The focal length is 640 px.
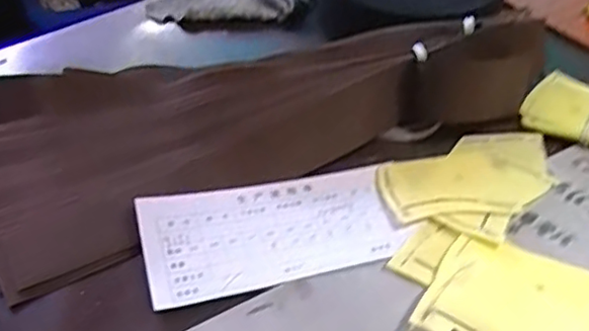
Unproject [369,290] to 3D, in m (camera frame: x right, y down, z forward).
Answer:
(0.051, 0.084, 0.430)

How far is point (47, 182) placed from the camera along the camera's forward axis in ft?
1.656

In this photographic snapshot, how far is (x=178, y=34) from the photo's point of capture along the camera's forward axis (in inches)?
27.90

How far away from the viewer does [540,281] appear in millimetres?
434

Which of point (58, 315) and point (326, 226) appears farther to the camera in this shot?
point (326, 226)

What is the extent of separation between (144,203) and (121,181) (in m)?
0.041

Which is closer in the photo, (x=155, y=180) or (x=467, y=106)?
(x=155, y=180)

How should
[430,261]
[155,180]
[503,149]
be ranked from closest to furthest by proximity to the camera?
[430,261]
[155,180]
[503,149]

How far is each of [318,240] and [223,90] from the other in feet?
0.539

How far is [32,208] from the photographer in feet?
1.602

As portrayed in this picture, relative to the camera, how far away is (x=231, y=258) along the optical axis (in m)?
0.450

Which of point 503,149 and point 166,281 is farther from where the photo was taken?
point 503,149

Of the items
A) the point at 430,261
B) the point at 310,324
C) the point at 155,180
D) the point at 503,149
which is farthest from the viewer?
the point at 503,149

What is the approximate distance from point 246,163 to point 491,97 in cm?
22.4

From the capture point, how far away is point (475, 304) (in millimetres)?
414

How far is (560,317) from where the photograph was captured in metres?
0.412

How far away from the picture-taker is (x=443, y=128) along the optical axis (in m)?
0.561

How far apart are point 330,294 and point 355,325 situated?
0.029 m

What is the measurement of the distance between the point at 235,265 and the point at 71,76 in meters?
0.266

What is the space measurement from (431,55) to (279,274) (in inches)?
9.08

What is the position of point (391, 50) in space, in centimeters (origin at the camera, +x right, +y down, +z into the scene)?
(8.1, -9.7, 55.1)

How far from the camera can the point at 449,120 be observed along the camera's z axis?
56.3 cm

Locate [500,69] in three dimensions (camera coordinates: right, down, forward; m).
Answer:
(0.176, -0.082, 0.566)
